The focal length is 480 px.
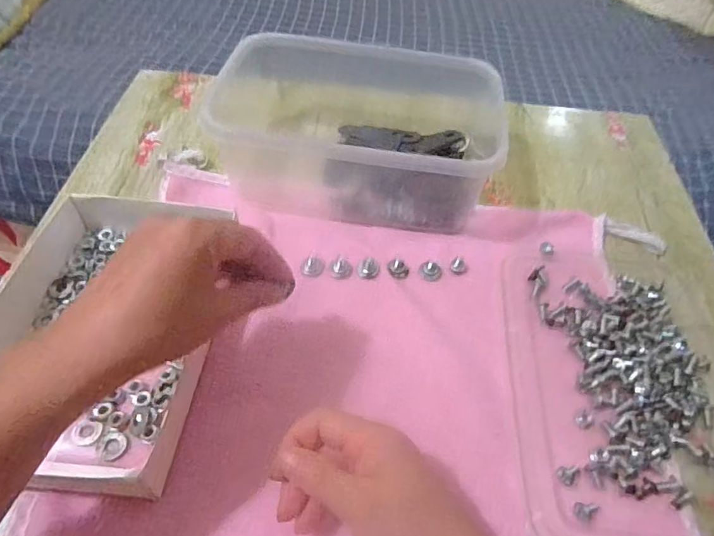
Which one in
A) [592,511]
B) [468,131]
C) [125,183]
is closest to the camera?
[592,511]

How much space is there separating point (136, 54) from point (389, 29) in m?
0.43

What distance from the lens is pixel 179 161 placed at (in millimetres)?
454

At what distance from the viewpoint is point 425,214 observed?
42.6 centimetres

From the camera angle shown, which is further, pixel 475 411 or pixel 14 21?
pixel 14 21

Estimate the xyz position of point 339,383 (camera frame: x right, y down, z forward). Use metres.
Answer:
(-0.012, 0.081, 0.341)

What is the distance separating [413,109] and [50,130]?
45.1cm

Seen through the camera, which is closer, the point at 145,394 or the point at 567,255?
the point at 145,394

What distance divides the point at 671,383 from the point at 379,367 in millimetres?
204

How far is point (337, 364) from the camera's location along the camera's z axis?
0.35 meters

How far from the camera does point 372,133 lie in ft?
1.62

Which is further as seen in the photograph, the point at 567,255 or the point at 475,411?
the point at 567,255

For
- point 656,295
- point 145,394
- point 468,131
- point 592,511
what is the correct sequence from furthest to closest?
point 468,131 > point 656,295 > point 145,394 > point 592,511

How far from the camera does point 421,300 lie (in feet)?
1.24

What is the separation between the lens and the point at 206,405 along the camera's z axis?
1.057 ft

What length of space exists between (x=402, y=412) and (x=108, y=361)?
184mm

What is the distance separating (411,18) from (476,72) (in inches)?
21.93

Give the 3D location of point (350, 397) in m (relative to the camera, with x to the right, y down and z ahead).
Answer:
(-0.004, 0.089, 0.334)

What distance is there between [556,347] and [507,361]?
1.62 inches

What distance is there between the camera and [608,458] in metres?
0.30

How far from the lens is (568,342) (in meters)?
0.35

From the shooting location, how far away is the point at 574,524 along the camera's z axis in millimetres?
283

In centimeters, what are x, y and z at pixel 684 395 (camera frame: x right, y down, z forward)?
(22.6, 8.8, 32.8)
